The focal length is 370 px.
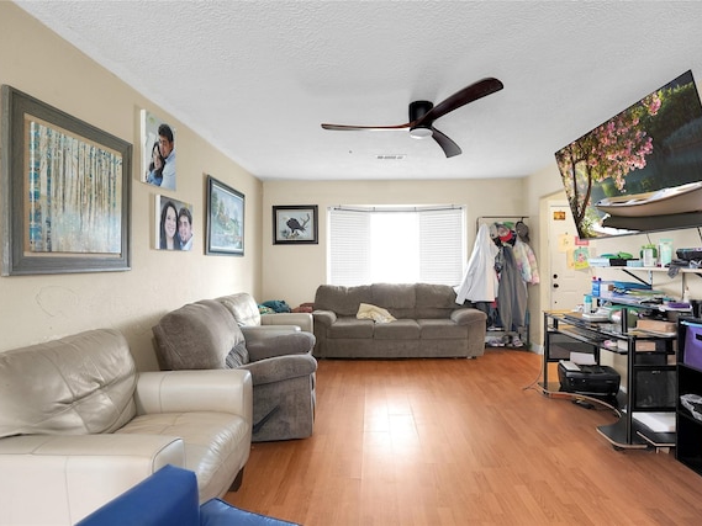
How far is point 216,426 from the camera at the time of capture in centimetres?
182

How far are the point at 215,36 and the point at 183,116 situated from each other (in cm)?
130

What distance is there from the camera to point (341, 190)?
220 inches

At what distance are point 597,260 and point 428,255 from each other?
2.65 metres

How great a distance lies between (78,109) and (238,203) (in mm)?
2441

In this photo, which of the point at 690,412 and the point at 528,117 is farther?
the point at 528,117

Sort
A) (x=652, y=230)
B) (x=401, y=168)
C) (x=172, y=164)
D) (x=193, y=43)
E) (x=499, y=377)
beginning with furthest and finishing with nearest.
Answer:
1. (x=401, y=168)
2. (x=499, y=377)
3. (x=172, y=164)
4. (x=652, y=230)
5. (x=193, y=43)

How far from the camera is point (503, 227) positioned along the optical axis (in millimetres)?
5245

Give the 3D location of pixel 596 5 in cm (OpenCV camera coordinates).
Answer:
(114, -119, 169)

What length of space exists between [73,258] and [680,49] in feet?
11.6

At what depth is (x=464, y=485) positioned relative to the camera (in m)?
2.05

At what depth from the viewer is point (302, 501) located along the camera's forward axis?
193cm

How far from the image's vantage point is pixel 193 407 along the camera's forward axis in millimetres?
2042

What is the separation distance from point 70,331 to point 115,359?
1.03 feet

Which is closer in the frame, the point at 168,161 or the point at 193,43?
the point at 193,43

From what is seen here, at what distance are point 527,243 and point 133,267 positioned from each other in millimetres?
4776

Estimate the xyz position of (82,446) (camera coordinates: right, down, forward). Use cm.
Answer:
(-92, 63, 129)

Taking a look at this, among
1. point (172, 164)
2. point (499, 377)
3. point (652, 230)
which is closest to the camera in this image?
point (652, 230)

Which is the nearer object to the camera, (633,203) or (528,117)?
(633,203)

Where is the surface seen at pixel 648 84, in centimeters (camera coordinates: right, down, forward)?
(200, -120, 246)

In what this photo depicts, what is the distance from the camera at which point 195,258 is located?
11.4ft

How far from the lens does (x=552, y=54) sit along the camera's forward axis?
6.94 feet

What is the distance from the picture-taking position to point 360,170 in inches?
193
